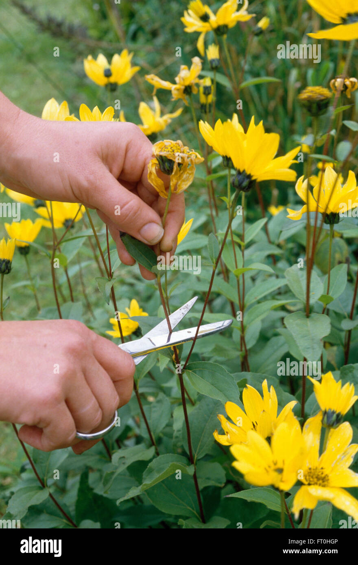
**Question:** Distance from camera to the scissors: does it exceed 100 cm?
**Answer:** No.

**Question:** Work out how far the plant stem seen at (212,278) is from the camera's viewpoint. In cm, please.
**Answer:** Roughly 44.9 cm.

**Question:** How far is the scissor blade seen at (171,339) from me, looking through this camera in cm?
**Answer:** 47.9 cm from the camera.

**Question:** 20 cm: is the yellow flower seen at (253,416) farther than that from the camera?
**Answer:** Yes.

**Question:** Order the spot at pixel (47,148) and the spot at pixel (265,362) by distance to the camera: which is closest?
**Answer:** Closer: the spot at pixel (47,148)

